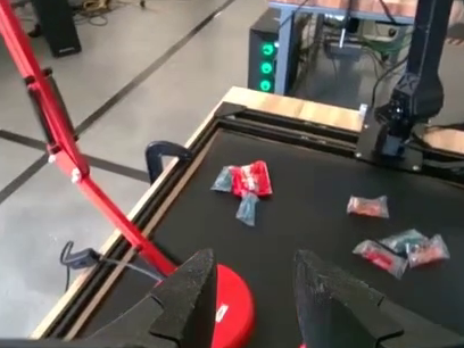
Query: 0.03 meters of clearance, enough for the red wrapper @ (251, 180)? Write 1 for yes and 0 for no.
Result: 0
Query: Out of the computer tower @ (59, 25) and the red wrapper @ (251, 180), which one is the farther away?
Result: The computer tower.
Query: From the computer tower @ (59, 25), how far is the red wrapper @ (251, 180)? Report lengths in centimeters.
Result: 308.2 centimeters.
